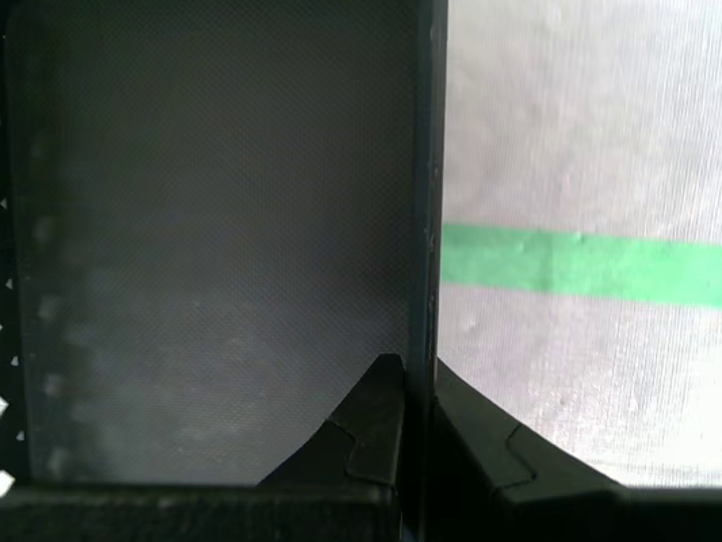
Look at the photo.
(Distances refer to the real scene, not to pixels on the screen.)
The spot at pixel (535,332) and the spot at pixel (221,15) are 5.2 inches apart.
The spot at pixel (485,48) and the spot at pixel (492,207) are 1.9 inches apart.
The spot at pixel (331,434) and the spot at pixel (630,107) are 5.4 inches apart.
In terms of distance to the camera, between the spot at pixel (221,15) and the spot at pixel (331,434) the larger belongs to the spot at pixel (221,15).
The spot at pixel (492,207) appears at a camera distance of 6.3 inches.
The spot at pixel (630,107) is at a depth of 6.1 inches.
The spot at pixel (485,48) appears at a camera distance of 6.3 inches.
